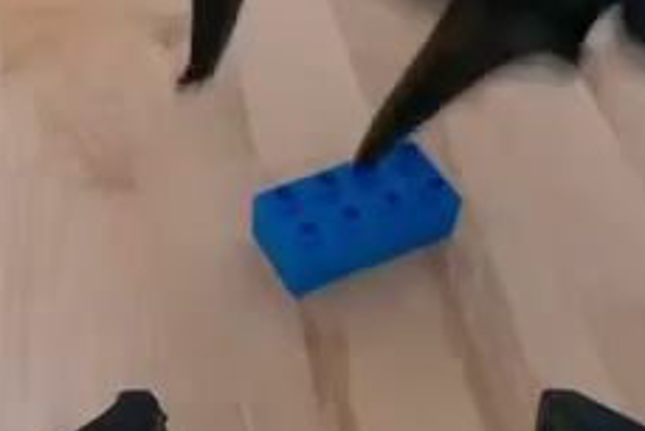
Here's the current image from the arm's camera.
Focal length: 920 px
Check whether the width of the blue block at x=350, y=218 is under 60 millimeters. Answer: Yes.
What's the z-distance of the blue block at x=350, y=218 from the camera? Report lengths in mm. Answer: 287 millimeters.
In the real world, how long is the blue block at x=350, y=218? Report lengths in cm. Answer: 6.4 centimeters.
